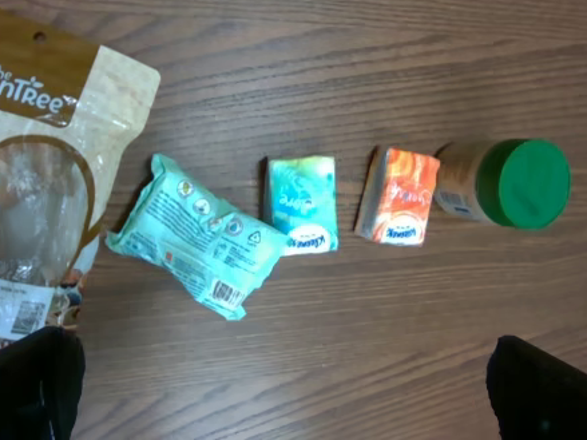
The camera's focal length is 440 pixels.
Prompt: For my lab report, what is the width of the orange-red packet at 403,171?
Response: Just about 0.054 meters.

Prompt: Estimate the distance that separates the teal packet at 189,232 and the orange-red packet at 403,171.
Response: I'd say 0.171 meters.

